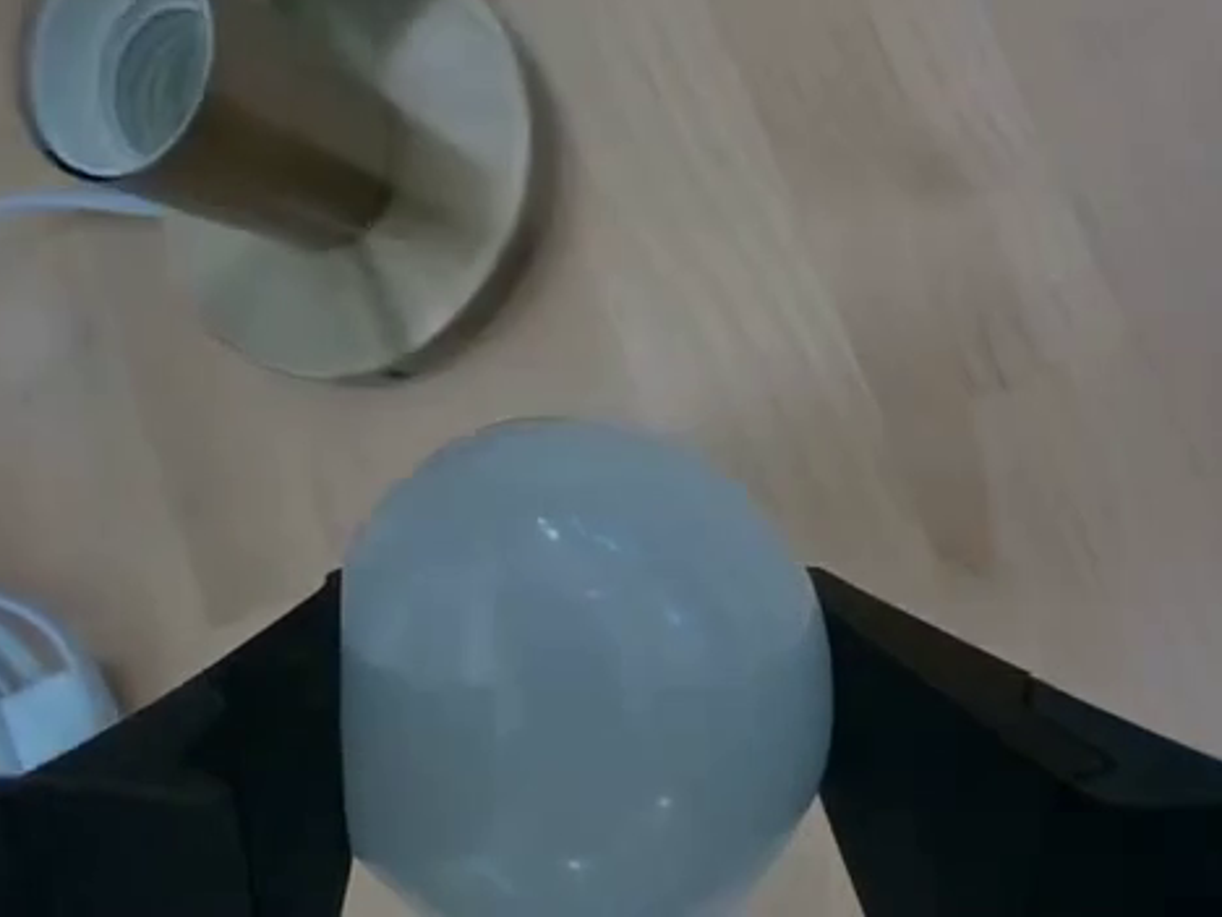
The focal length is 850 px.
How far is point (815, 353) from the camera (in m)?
0.173
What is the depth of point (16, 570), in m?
0.254
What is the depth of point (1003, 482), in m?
0.161
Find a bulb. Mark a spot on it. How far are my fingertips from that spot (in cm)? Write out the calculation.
Where the fingertips would meet: pixel (586, 596), depth ≈ 10.9 cm
Bulb: pixel (586, 677), depth ≈ 8.1 cm
Forward = object depth − fingertip depth = 8.1 − 10.9 = -2.8 cm
Right of the fingertips ≈ -0.3 cm
Down from the fingertips ≈ 0.3 cm
Distance = √(forward² + right² + down²) = √((-2.8)² + (-0.3)² + 0.3²) = 2.8 cm
